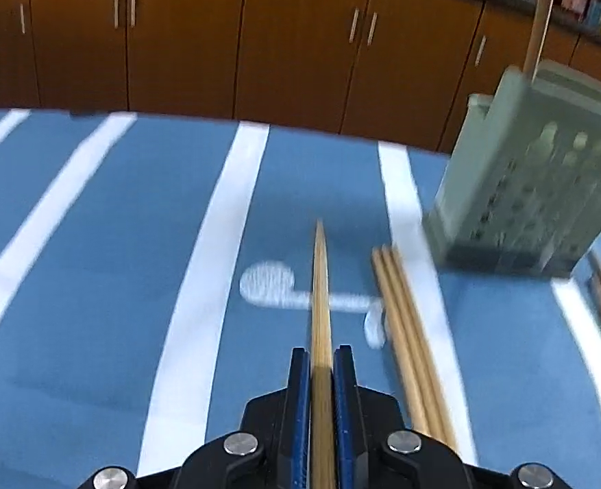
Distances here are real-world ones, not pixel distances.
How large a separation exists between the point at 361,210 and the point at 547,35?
1.372 metres

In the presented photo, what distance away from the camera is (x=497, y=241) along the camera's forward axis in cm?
26.6

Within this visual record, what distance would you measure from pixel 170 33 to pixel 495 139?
1260 mm

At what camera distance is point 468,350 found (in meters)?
0.229

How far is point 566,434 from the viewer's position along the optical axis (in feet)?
0.620

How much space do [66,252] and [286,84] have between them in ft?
3.991

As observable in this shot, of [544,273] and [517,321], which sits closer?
[517,321]

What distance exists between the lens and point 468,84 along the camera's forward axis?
51.80 inches

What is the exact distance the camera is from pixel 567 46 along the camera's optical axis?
118.2 cm

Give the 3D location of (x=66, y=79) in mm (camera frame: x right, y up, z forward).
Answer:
(-831, 582, 1247)

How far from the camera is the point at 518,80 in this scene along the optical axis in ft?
0.609

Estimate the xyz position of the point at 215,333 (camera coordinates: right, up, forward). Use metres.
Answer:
(-0.045, -0.046, 0.216)

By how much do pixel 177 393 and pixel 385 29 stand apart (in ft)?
4.260

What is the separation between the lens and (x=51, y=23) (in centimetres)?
110.0

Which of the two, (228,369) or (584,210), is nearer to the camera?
(228,369)

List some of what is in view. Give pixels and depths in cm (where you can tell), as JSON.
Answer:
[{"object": "blue striped tablecloth", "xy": [48, 289], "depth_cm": 21.8}, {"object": "bamboo chopstick", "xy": [321, 303]}, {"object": "green perforated utensil holder", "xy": [536, 179], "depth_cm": 22.6}]

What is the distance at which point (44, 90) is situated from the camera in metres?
1.267

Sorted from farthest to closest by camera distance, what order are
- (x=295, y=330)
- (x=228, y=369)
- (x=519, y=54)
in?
(x=519, y=54)
(x=295, y=330)
(x=228, y=369)
